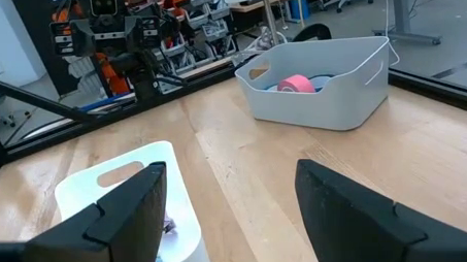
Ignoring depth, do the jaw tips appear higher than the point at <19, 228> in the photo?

Yes.

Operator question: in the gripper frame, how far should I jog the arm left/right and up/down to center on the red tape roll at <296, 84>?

12.7cm right, then 6.5cm down.

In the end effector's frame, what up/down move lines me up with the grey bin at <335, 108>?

8.6cm down.

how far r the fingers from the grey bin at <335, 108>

~36.6cm.

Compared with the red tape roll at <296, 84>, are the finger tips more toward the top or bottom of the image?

Bottom.

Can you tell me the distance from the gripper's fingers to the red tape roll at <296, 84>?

~38.8cm.

